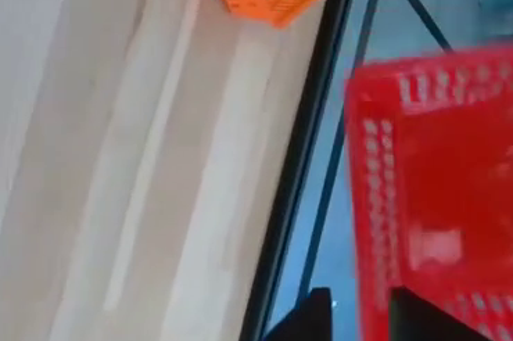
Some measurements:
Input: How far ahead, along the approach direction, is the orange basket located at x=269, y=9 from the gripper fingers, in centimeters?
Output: 29.2
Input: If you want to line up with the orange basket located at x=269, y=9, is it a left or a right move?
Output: left
